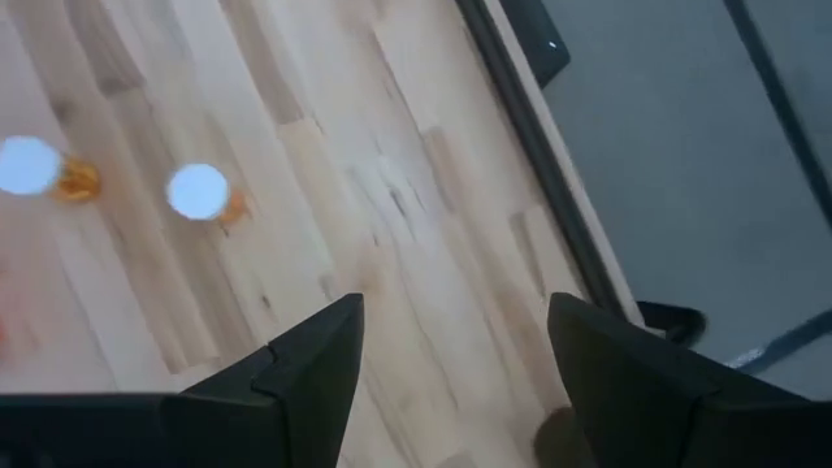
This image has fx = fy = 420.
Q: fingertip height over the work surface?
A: 30.9 centimeters
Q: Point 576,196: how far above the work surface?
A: 1.5 centimeters
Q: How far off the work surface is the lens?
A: 41.6 centimeters
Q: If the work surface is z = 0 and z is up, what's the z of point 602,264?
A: 1.7 centimeters
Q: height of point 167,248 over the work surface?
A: 0.0 centimeters
